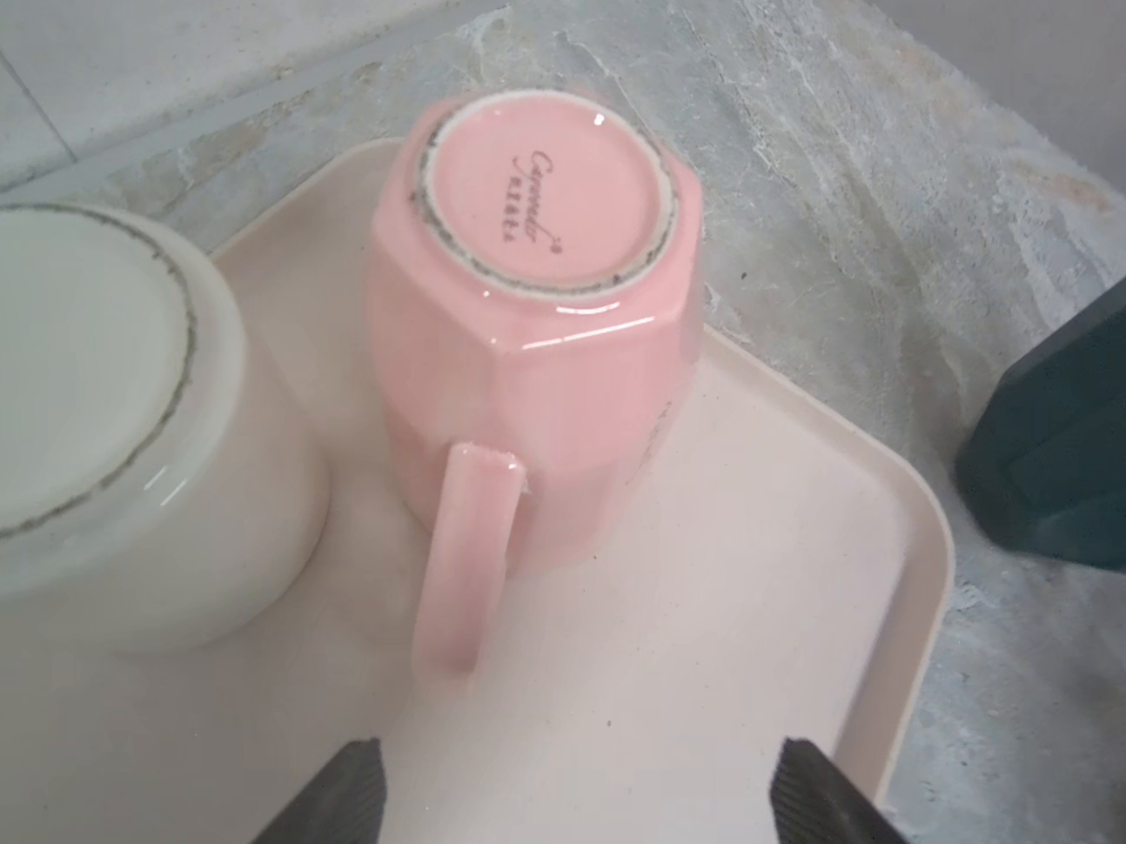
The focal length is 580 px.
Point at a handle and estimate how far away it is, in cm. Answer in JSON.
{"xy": [480, 474], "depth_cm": 11.2}
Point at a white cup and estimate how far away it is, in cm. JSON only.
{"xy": [45, 449], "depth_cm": 10.1}
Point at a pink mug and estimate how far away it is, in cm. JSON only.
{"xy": [532, 253], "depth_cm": 10.0}
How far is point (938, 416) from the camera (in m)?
0.24
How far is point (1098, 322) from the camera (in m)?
0.17
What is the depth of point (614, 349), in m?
0.10
